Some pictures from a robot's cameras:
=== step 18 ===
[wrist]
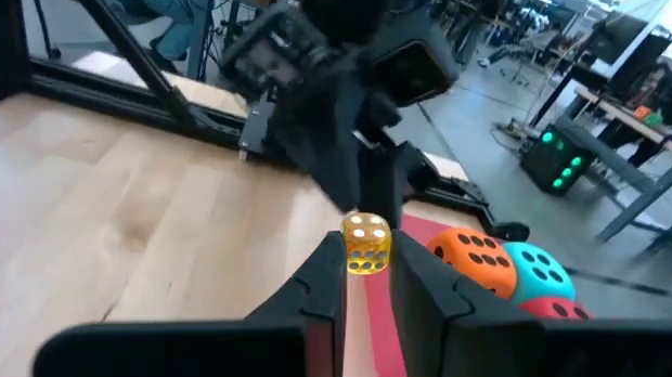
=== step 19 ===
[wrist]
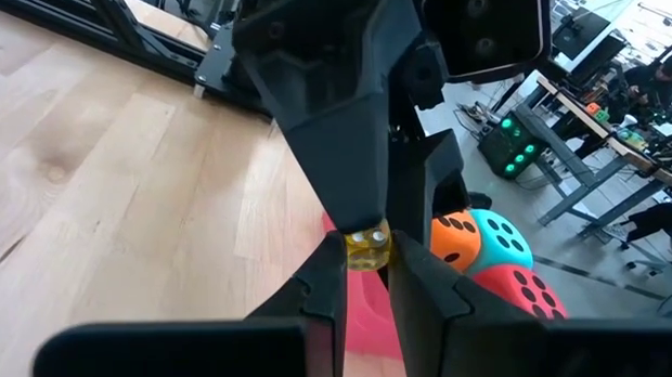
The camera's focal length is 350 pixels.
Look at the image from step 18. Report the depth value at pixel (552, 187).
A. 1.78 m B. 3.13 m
B

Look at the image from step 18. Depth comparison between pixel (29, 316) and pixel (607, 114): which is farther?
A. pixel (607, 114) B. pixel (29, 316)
A

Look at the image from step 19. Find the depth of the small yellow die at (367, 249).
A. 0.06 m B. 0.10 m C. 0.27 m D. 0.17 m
B

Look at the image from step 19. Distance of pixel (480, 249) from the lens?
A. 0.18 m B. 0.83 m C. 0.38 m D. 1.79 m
C

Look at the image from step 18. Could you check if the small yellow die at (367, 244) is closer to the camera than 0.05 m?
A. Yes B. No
B

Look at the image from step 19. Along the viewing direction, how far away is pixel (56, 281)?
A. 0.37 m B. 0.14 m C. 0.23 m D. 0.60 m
C

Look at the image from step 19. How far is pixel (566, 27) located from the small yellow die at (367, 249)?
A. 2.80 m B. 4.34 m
B

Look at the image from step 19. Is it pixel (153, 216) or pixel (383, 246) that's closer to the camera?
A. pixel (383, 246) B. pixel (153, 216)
A

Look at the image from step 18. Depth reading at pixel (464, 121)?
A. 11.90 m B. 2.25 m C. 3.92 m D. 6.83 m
C

